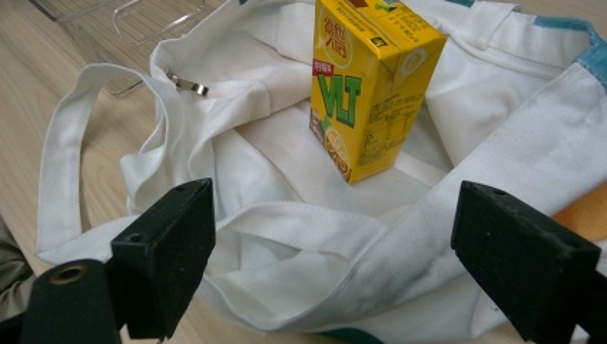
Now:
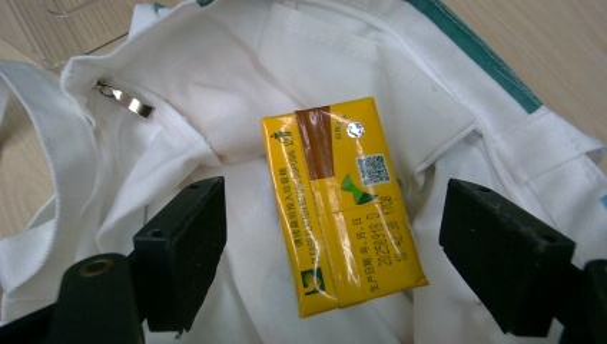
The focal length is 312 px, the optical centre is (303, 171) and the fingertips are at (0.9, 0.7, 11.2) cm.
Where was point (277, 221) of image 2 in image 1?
[320, 146]
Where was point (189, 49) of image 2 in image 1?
[225, 52]
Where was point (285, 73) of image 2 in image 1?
[300, 49]
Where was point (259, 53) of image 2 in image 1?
[277, 45]
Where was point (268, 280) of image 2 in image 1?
[328, 190]
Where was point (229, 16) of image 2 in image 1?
[250, 26]
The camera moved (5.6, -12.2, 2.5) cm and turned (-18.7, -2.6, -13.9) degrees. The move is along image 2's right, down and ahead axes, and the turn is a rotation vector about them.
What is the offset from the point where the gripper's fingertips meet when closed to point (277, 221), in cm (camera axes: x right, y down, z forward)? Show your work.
Same point in image 1: (320, 146)
Lens distortion: small
Corrected for the turn = (320, 146) rotated by (18.7, 2.6, 13.9) degrees = (355, 45)
Disparity in y = 45 - 221 = -176 px
Pixels from centre = 45 - 171 = -126 px
Depth = (focal length × move down - pixels from centre × move ahead) / disparity = (312 × (-12.2) - (-126) × 2.5) / (-176) = (-3806.4 - (-315)) / (-176) = -3491.4 / (-176) = 19.8 cm
Right of the camera = (x - centre x) × depth / focal length = (277 - 303) × 19.8 / 312 = -1.7 cm
Down from the camera = (y - centre y) × depth / focal length = (221 - 171) × 19.8 / 312 = 3.2 cm
From the fingertips = (right, down, depth) - fingertips = (-1.7, 3.2, 19.8) - (0.9, 0.7, 11.2) = (-2.6, 2.5, 8.6) cm
Between the fingers? no
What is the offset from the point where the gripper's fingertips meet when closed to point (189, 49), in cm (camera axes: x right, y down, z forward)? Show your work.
Same point in image 1: (225, 52)
Lens distortion: small
Corrected for the turn = (225, 52) rotated by (18.7, 2.6, 13.9) degrees = (276, -103)
Disparity in y = -103 - 49 = -152 px
Pixels from centre = -103 - 171 = -274 px
Depth = (focal length × move down - pixels from centre × move ahead) / disparity = (312 × (-12.2) - (-274) × 2.5) / (-152) = (-3806.4 - (-685)) / (-152) = -3121.4 / (-152) = 20.5 cm
Right of the camera = (x - centre x) × depth / focal length = (189 - 303) × 20.5 / 312 = -7.5 cm
Down from the camera = (y - centre y) × depth / focal length = (49 - 171) × 20.5 / 312 = -8.0 cm
From the fingertips = (right, down, depth) - fingertips = (-7.5, -8.0, 20.5) - (0.9, 0.7, 11.2) = (-8.4, -8.7, 9.3) cm
Between the fingers? no
